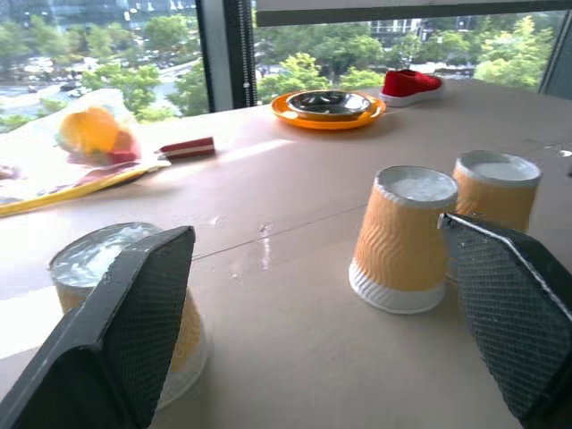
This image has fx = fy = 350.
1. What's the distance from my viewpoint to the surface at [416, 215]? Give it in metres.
0.220 metres.
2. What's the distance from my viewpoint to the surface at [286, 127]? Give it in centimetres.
58.1 centimetres.
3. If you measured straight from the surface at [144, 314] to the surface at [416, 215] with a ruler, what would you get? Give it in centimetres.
18.8 centimetres.
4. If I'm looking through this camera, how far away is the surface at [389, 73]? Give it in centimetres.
64.8 centimetres.
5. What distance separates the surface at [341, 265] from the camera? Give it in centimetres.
29.4 centimetres.
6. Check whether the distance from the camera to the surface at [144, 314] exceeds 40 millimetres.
Yes.
